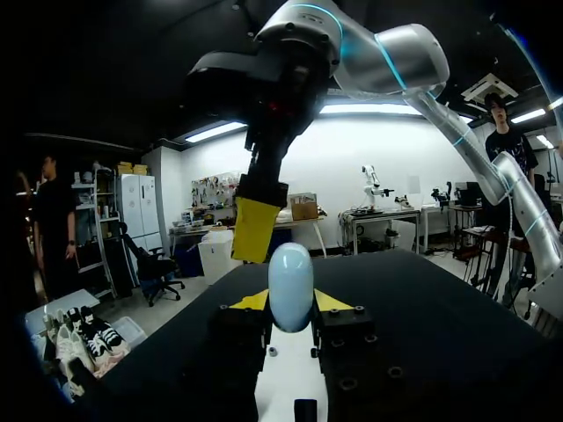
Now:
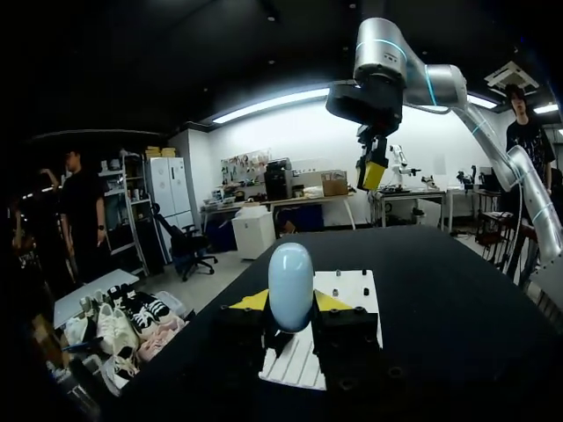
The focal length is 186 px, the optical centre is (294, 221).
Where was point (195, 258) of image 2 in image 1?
[162, 283]
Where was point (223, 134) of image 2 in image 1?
[194, 154]
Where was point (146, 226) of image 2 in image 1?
[114, 245]
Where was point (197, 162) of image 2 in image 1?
[168, 181]
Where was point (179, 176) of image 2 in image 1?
[150, 195]
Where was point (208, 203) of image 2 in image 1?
[177, 225]
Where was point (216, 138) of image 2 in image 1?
[188, 158]
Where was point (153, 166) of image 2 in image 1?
[124, 183]
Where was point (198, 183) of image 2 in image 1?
[168, 204]
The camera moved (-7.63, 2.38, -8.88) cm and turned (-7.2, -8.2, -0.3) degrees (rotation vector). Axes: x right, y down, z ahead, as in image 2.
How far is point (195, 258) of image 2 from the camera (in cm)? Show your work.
Match in image 1: (162, 283)
Lens distortion: too large to triangulate
Estimated depth ≈ 232.2 cm
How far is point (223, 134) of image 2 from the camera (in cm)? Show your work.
Match in image 1: (194, 154)
Lens distortion: too large to triangulate
Estimated depth ≈ 355.9 cm
